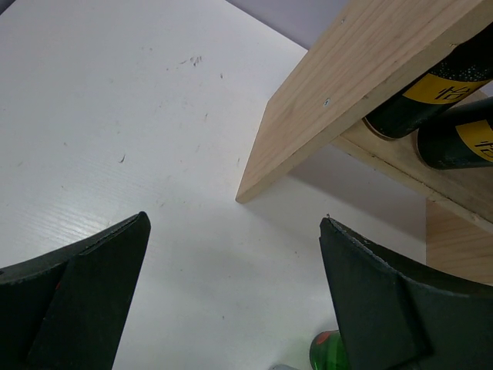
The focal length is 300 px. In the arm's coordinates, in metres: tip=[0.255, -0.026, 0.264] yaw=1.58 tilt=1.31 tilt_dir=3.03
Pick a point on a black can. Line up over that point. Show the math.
Black can: pixel (466, 69)
Spot straight below the gripper: (154, 275)
Offset right in the picture ≈ 0.140 m
Offset up in the picture ≈ 0.107 m
Picture right, in the arm's axes = (cos(yaw), sin(yaw)) = (cos(1.58), sin(1.58)) = (-0.009, 1.000)
Picture up, in the arm's axes = (-sin(yaw), cos(yaw)) = (-1.000, -0.009)
Move = offset right × picture right + offset up × picture up = 0.140 × (-0.009, 1.000) + 0.107 × (-1.000, -0.009) = (-0.108, 0.139) m
Target = tip + move = (0.255, -0.026) + (-0.108, 0.139) = (0.147, 0.113) m
Distance to move = √((-0.108)² + 0.139²) = 0.176 m
Lined up to begin with (within 0.02 m)? 0.176 ≥ 0.02, so no
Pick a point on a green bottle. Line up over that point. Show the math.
Green bottle: pixel (327, 352)
Spot straight below the gripper: (154, 275)
Offset right in the picture ≈ 0.216 m
Offset up in the picture ≈ -0.087 m
Picture right, in the arm's axes = (cos(yaw), sin(yaw)) = (cos(1.58), sin(1.58)) = (-0.009, 1.000)
Picture up, in the arm's axes = (-sin(yaw), cos(yaw)) = (-1.000, -0.009)
Move = offset right × picture right + offset up × picture up = 0.216 × (-0.009, 1.000) + (-0.087) × (-1.000, -0.009) = (0.085, 0.217) m
Target = tip + move = (0.255, -0.026) + (0.085, 0.217) = (0.340, 0.191) m
Distance to move = √(0.085² + 0.217²) = 0.233 m
Lined up to begin with (within 0.02 m)? 0.233 ≥ 0.02, so no
